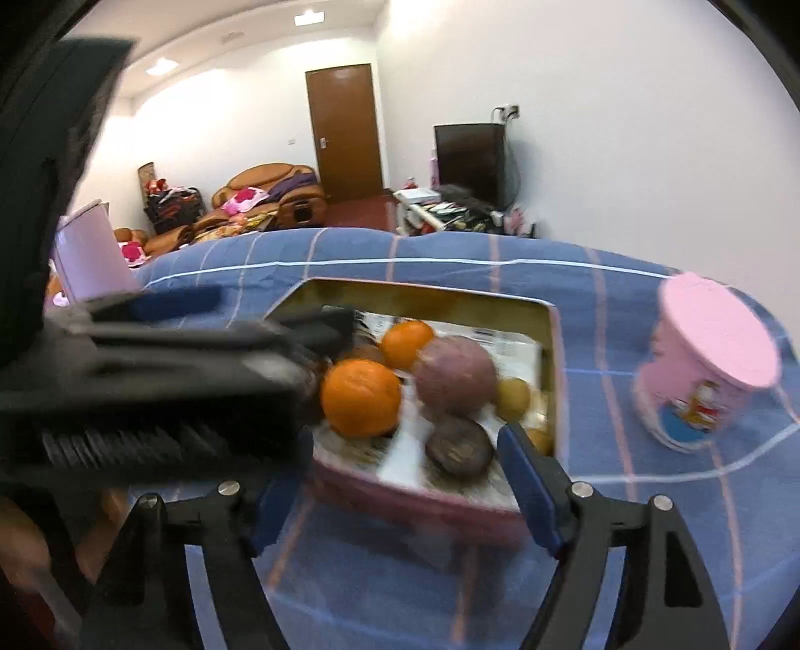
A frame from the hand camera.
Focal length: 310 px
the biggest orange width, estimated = 4.6 centimeters
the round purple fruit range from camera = 15.8 centimeters
